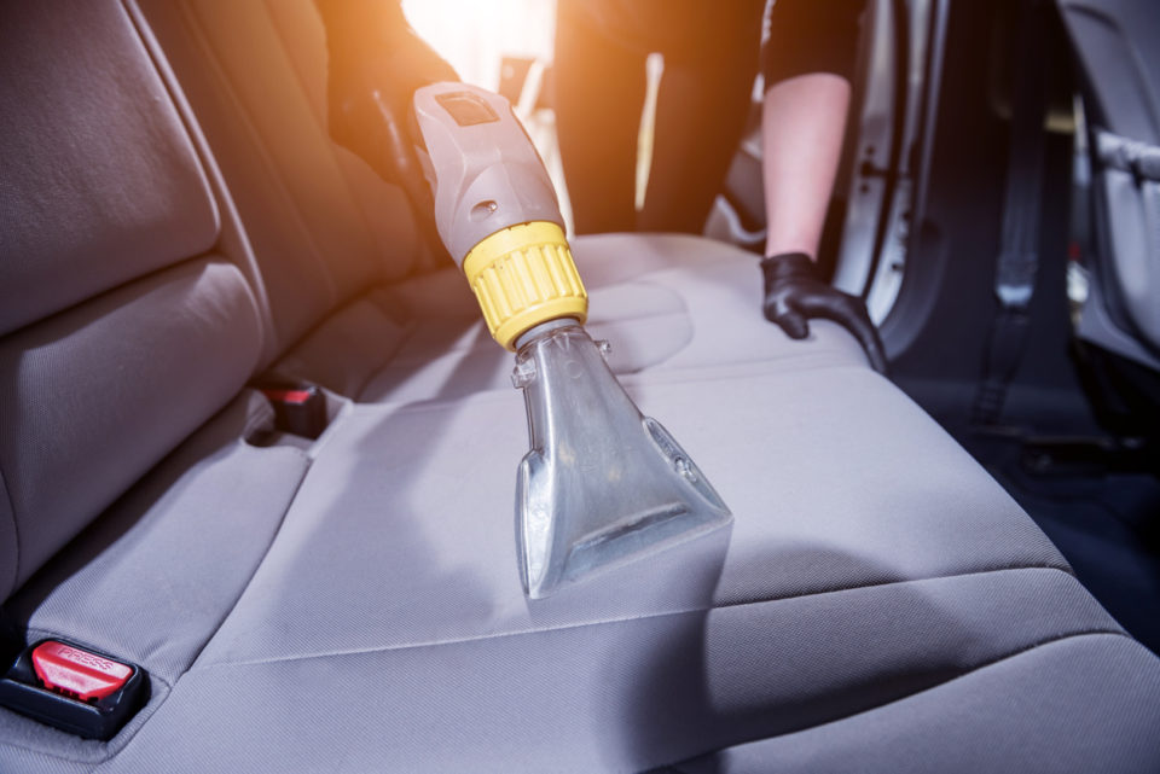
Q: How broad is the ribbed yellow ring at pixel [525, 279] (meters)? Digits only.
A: 0.066
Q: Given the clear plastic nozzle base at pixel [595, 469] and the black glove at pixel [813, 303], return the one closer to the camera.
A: clear plastic nozzle base
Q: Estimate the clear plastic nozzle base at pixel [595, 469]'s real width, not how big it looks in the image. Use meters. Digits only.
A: 0.088
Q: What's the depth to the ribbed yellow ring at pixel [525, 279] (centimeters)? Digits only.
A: 41.8
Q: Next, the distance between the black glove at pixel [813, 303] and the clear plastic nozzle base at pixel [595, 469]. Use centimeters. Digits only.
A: 34.4
